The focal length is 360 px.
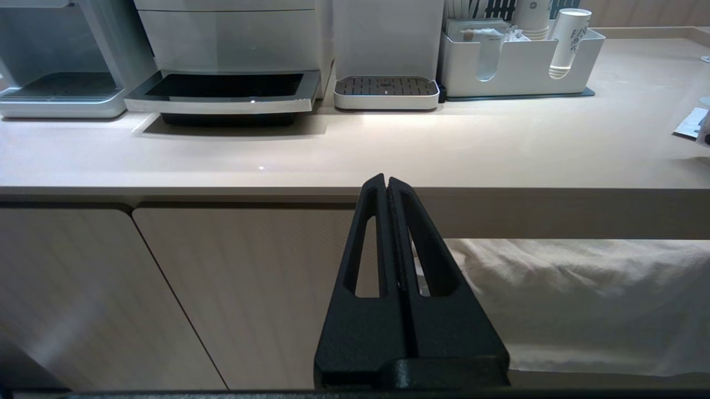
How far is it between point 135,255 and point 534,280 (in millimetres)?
758

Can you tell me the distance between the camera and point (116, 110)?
623 mm

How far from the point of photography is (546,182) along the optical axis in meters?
0.47

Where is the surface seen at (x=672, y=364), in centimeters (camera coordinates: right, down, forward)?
(68.0, 34.6, 77.4)

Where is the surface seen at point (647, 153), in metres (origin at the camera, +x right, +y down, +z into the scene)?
(0.427, -0.074, 0.526)

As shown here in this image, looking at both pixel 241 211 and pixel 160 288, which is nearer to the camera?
pixel 241 211

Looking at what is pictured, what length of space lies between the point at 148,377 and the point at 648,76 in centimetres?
130.4

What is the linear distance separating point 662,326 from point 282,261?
0.82 m

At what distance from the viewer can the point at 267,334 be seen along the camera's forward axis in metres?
0.70

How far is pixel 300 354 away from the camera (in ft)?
2.46

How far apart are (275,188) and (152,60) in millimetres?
433

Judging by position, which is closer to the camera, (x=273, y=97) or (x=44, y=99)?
(x=273, y=97)

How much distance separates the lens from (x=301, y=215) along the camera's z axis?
490 millimetres

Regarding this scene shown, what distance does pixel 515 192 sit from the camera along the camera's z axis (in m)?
0.47

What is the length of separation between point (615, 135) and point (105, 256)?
2.702 ft

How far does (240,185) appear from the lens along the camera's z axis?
1.543ft

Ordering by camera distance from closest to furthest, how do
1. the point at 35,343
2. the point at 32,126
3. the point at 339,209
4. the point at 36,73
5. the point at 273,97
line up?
the point at 339,209 → the point at 273,97 → the point at 32,126 → the point at 36,73 → the point at 35,343

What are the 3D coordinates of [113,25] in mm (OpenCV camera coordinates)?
(-401, -297, 598)

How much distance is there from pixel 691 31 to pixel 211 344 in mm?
1401

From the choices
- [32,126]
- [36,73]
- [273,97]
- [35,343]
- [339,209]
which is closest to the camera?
[339,209]

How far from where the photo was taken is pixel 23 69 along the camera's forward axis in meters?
0.66

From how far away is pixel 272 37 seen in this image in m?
0.59

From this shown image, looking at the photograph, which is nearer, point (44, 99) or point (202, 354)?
point (44, 99)
